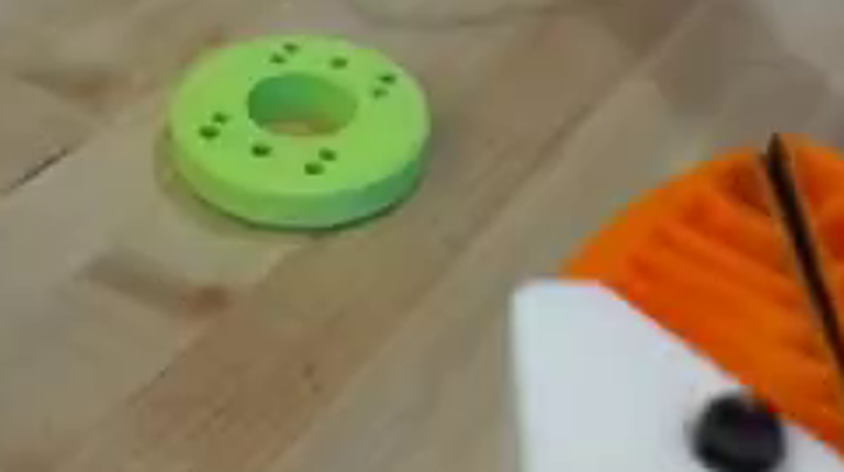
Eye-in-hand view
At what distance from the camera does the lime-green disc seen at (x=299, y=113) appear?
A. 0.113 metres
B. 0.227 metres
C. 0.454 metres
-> C
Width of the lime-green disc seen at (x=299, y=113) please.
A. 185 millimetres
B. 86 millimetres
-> B
